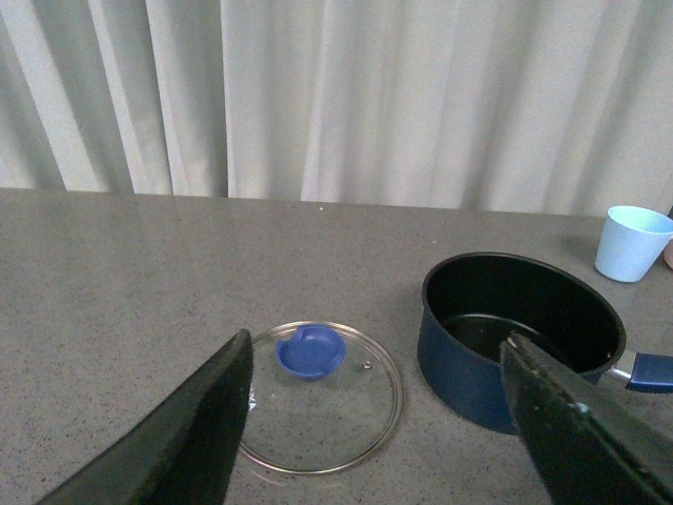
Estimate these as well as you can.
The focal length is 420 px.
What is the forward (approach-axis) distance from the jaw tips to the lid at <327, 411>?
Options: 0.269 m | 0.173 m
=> 0.173 m
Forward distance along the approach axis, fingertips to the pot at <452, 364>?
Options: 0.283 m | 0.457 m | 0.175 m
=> 0.175 m
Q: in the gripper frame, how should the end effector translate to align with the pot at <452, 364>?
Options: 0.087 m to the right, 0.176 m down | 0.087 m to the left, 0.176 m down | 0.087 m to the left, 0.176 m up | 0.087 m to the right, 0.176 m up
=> 0.087 m to the right, 0.176 m down
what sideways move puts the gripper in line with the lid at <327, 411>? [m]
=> 0.015 m to the left.
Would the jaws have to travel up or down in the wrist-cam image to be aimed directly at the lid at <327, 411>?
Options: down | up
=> down
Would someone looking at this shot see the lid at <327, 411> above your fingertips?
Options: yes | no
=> no
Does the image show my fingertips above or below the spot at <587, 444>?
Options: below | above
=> above
